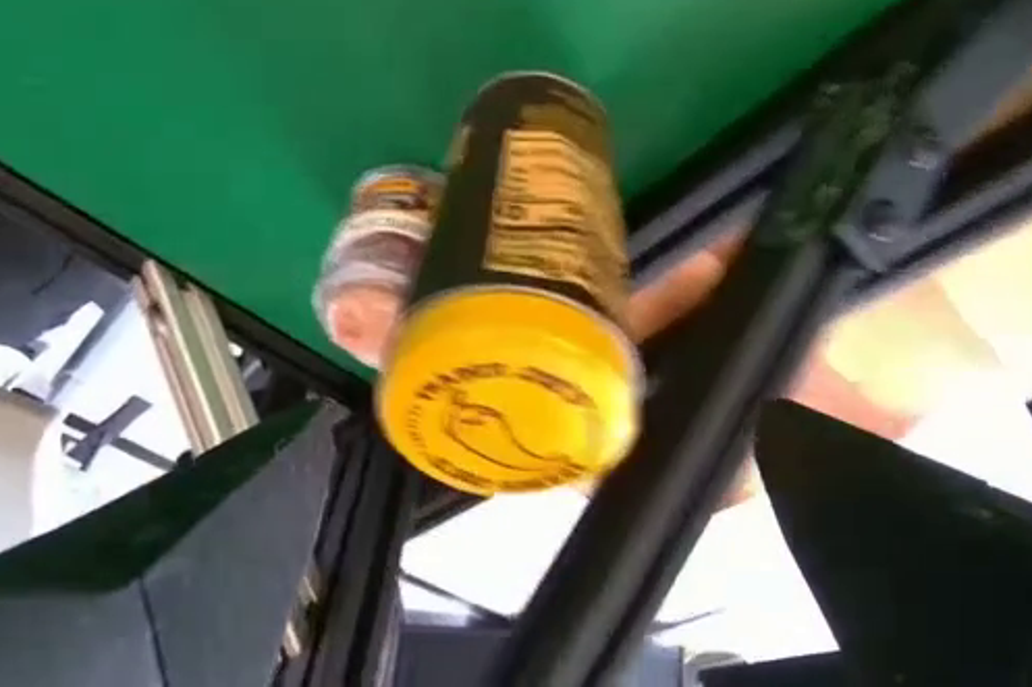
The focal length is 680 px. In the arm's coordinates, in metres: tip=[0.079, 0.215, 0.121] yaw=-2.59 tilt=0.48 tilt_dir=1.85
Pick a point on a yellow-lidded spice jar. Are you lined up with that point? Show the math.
Yellow-lidded spice jar: at (516, 335)
Spot straight below the gripper: (566, 330)
Error right in the image: about -0.008 m
Error up in the image: about -0.002 m
Image right, in the arm's axes = (cos(yaw), sin(yaw)) = (cos(-2.59), sin(-2.59)) = (-0.852, -0.524)
Image up, in the arm's axes = (-sin(yaw), cos(yaw)) = (0.524, -0.852)
Move = error right * image right + error up * image up = -0.008 * (-0.852, -0.524) + (-0.002) * (0.524, -0.852) = (0.006, 0.006) m
New position = tip + move = (0.079, 0.215) + (0.006, 0.006) = (0.085, 0.221) m
Distance to move = sqrt(0.006^2 + 0.006^2) = 0.008 m
Lined up (within 0.02 m)? 0.008 < 0.02, so yes
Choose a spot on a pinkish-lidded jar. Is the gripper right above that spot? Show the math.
Pinkish-lidded jar: at (374, 272)
Spot straight below the gripper: (566, 330)
Error right in the image: about -0.053 m
Error up in the image: about -0.038 m (measured parallel to the ground, though from here the point appears above the landing spot)
Image right, in the arm's axes = (cos(yaw), sin(yaw)) = (cos(-2.59), sin(-2.59)) = (-0.852, -0.524)
Image up, in the arm's axes = (-sin(yaw), cos(yaw)) = (0.524, -0.852)
Move = error right * image right + error up * image up = -0.053 * (-0.852, -0.524) + (-0.038) * (0.524, -0.852) = (0.025, 0.060) m
New position = tip + move = (0.079, 0.215) + (0.025, 0.060) = (0.104, 0.275) m
Distance to move = sqrt(0.025^2 + 0.060^2) = 0.065 m
Lined up (within 0.02 m)? 0.065 >= 0.02, so no
